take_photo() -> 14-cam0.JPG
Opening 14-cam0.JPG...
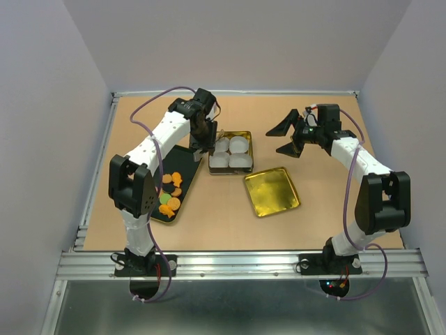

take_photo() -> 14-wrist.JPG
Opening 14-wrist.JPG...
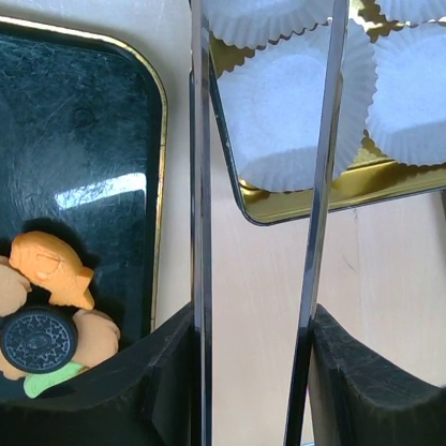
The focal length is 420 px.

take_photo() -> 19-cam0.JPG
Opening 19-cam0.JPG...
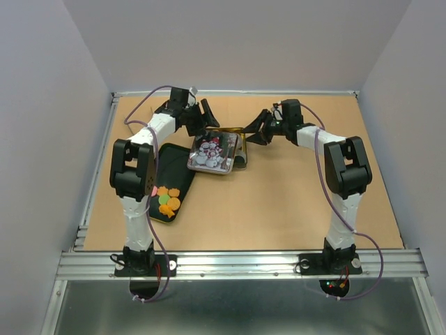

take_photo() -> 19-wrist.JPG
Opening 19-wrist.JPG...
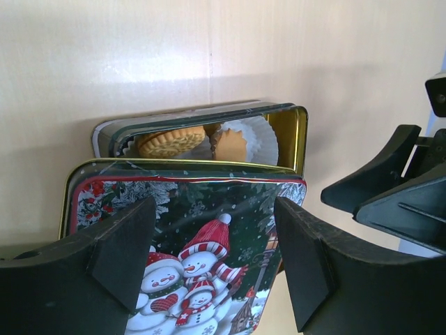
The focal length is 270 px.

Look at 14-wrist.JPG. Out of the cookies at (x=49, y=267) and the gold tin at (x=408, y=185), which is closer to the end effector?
the gold tin
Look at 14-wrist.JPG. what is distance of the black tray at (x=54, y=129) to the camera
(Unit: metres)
0.227 m
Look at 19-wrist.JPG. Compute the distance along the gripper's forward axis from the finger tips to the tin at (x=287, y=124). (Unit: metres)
0.109 m
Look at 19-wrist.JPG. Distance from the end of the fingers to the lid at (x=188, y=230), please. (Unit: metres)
0.034 m
